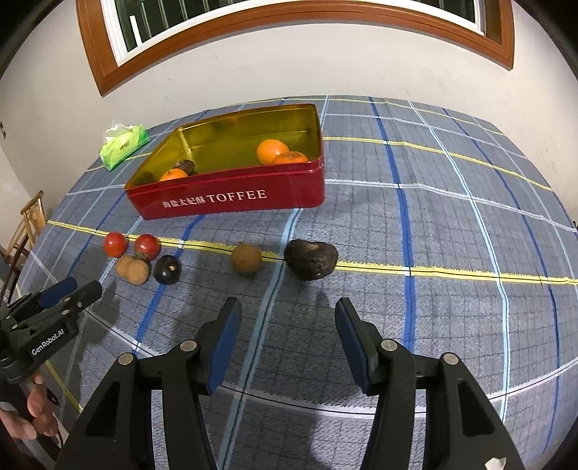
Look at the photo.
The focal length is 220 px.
**Question:** Measured from the camera, is the wrinkled dark fruit at (311, 259) farther than the red tin at (231, 197)? True or false?
**Answer:** false

**Question:** Can you measure the red tin at (231, 197) to the lone brown fruit at (246, 259)?
**Answer:** It's about 7.7 cm.

**Question:** Is the spot at (275, 76) nearer to the point the photo was taken from than the spot at (383, 281)? True or false?
**Answer:** false

**Question:** Give me the direct distance from the wrinkled dark fruit at (311, 259) to the spot at (305, 407).
**Answer:** About 9.9 cm.

